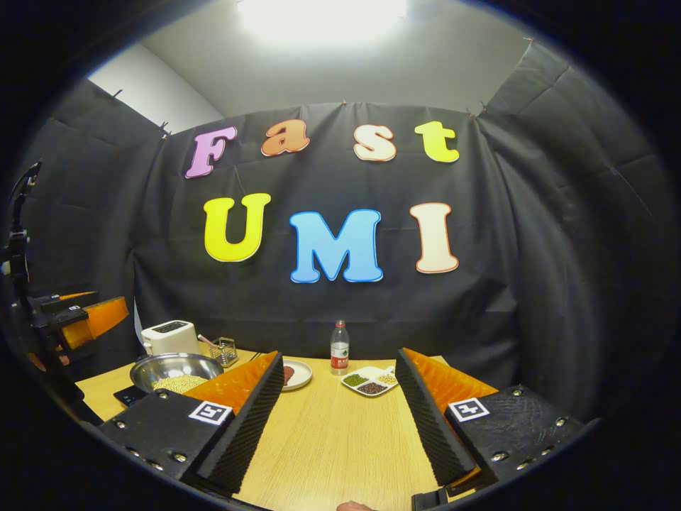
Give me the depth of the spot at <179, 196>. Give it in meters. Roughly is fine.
0.90 meters
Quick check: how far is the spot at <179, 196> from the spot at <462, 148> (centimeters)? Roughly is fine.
138 centimeters
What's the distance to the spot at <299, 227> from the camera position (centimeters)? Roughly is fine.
87 centimeters
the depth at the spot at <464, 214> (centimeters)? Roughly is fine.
79 centimeters
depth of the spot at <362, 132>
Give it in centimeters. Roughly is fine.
89 centimeters
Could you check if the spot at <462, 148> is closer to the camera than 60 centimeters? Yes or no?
no
